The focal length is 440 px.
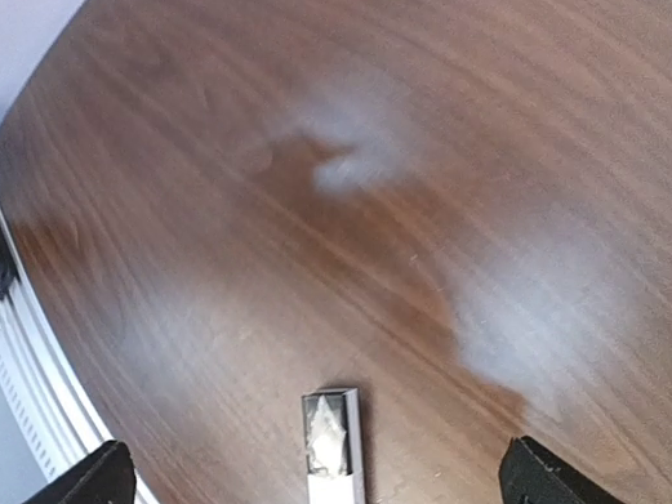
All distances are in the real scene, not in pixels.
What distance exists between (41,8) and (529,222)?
2.149 ft

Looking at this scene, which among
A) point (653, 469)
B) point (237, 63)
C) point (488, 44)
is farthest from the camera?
point (237, 63)

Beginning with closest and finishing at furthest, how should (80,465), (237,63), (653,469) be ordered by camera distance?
(80,465) < (653,469) < (237,63)

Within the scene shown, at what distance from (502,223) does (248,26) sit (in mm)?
275

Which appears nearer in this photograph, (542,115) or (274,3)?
(542,115)

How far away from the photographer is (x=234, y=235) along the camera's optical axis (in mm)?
319

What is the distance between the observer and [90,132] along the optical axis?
40.0 centimetres

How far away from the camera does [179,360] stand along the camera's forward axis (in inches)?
12.49

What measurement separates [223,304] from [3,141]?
0.458 meters

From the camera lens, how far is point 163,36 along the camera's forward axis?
388 mm

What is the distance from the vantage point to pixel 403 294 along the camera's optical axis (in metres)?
0.273

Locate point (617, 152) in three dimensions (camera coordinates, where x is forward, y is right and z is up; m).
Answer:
(0.240, 0.184, 0.063)

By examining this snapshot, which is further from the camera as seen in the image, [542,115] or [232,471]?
[232,471]

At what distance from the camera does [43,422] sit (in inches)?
14.07

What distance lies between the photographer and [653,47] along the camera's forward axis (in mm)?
238

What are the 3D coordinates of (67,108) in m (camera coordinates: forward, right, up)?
(0.425, -0.312, 0.166)

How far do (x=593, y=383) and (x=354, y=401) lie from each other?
5.85 inches

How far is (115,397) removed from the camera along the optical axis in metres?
0.333

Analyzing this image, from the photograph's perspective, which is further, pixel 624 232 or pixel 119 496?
pixel 624 232

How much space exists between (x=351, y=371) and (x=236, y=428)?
9.7 cm

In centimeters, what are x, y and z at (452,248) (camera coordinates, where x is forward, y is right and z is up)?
(26.7, 7.2, 0.2)

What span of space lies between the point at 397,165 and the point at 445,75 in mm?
76

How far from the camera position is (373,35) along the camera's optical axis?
0.310m
